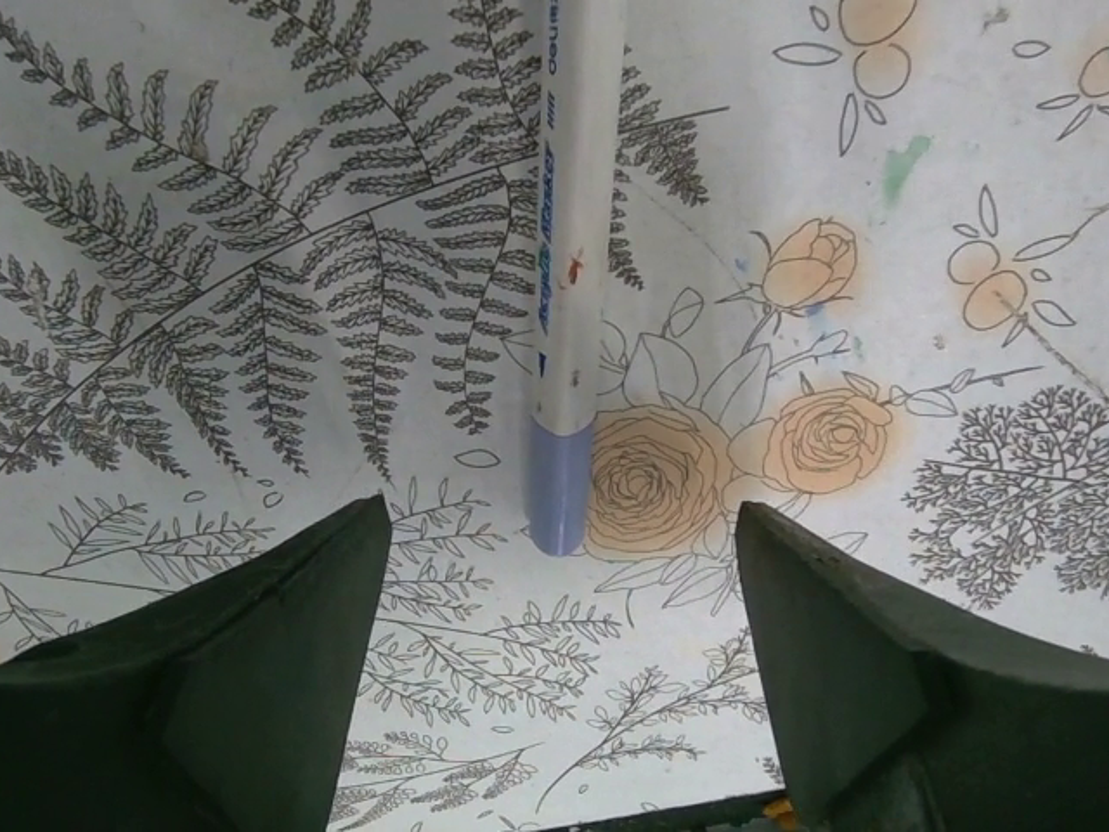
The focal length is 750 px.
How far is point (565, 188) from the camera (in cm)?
13.1
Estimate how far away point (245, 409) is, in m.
0.152
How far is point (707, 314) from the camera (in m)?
0.146
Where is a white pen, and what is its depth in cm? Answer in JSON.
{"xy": [564, 481], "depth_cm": 15.1}
